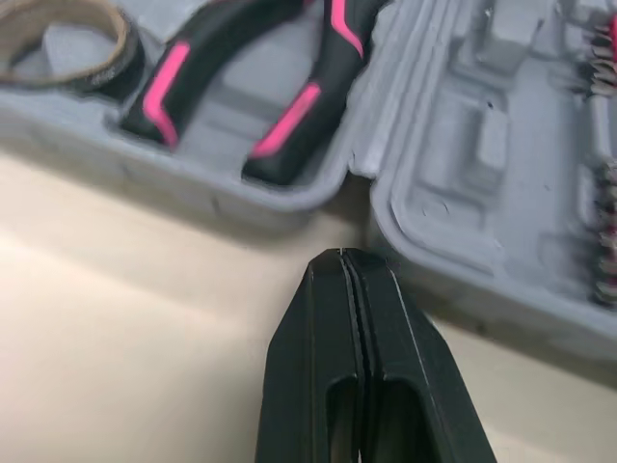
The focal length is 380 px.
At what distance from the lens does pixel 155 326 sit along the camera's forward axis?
86 mm

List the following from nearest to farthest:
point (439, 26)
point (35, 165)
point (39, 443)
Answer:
point (39, 443)
point (35, 165)
point (439, 26)

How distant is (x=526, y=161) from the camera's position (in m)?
0.113

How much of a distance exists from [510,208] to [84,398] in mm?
114

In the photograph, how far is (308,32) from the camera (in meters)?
0.122

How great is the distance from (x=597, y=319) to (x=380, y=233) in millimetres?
54

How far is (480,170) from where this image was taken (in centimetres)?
10.8

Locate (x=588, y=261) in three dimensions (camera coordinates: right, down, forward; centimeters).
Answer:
(7.5, 0.8, 10.1)

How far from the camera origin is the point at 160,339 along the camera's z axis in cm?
8.5

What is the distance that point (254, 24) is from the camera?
0.119 metres

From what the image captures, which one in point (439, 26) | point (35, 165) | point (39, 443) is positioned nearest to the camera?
point (39, 443)

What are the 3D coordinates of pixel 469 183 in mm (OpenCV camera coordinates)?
(45, -13, 106)

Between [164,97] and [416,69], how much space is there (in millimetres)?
75

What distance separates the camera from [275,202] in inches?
3.53

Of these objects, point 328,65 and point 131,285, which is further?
point 328,65

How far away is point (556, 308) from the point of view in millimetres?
87

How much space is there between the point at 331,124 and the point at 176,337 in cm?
6.7

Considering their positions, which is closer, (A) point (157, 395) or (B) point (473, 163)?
(A) point (157, 395)

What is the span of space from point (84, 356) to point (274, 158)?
62 mm

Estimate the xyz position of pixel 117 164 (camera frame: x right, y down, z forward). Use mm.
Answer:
(-49, -17, 97)

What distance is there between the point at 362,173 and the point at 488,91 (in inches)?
2.41

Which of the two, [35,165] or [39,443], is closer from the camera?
[39,443]

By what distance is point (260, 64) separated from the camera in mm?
116
